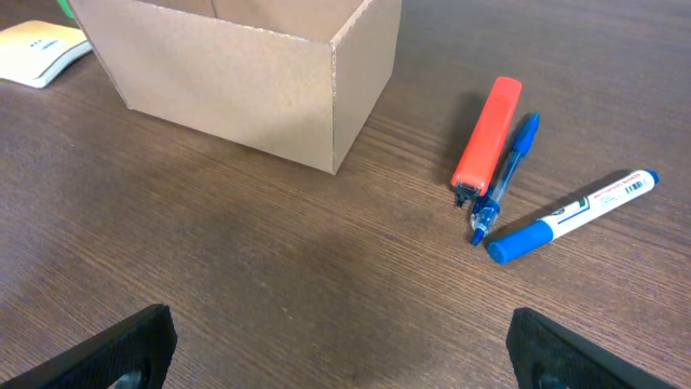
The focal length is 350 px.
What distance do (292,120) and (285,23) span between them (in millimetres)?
165

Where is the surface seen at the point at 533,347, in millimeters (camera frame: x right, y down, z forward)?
(46, 37, 83)

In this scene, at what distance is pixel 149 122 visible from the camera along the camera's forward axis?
0.291 meters

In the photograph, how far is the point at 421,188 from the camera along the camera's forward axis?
251 mm

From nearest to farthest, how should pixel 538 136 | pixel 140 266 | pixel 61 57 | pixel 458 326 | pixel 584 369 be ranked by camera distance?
pixel 584 369 < pixel 458 326 < pixel 140 266 < pixel 538 136 < pixel 61 57

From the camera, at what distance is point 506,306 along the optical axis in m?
0.202

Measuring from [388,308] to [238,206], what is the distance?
0.396 ft

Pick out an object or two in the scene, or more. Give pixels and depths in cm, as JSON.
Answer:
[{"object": "orange marker", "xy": [486, 138], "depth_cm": 23.3}]

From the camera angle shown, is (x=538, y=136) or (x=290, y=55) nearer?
(x=290, y=55)

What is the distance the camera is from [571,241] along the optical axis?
0.226 m

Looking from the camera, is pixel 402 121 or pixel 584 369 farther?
pixel 402 121

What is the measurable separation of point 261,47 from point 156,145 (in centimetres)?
13.6

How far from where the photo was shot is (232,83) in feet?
0.755

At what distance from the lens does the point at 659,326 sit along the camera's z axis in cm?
19.5

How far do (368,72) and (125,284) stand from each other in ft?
0.693

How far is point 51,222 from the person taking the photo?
23.4 cm

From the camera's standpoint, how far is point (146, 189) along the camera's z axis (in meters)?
0.251

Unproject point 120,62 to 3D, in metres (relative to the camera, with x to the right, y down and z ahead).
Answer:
(-0.162, -0.096, 0.253)
